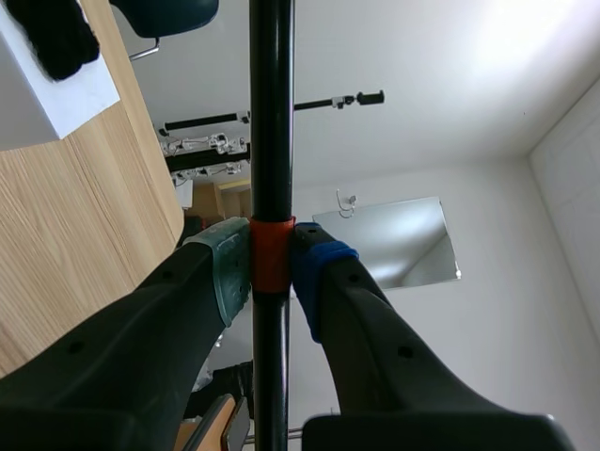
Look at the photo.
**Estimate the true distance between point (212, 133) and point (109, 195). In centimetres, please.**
166.0 centimetres

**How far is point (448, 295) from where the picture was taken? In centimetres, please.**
239.3 centimetres

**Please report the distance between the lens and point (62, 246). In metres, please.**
0.353 metres

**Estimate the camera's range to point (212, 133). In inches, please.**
79.5 inches

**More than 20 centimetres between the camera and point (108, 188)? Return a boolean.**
true

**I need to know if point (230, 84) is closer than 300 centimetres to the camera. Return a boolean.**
true

